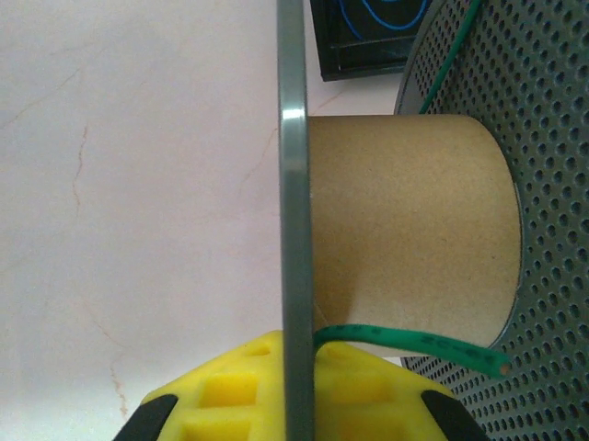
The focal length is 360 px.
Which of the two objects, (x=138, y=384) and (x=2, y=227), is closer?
(x=138, y=384)

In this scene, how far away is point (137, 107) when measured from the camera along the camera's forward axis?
36.6 cm

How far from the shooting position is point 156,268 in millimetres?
341

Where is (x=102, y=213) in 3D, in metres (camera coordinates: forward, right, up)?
(0.363, -0.194, 0.006)

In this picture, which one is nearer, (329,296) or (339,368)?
(339,368)

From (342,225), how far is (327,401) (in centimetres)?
4.7

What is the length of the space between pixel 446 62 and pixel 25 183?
1.430 feet

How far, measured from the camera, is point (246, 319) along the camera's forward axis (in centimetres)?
31.4

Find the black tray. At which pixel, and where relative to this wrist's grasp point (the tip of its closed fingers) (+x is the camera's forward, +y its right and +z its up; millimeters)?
(368, 66), offset (186, 56, 154)

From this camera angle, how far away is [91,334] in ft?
1.151

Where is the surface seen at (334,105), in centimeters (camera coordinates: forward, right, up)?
(31.5, 3.4, 10.0)

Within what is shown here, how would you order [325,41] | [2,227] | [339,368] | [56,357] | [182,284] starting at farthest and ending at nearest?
[2,227] > [56,357] > [182,284] > [325,41] > [339,368]

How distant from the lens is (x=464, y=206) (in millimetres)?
100

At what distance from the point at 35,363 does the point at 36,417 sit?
0.170 feet

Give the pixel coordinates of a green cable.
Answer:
(414, 342)

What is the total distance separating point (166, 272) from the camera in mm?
338

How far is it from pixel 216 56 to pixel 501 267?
13.07 inches

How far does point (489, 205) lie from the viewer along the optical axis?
100 millimetres

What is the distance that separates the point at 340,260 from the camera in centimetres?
9.7
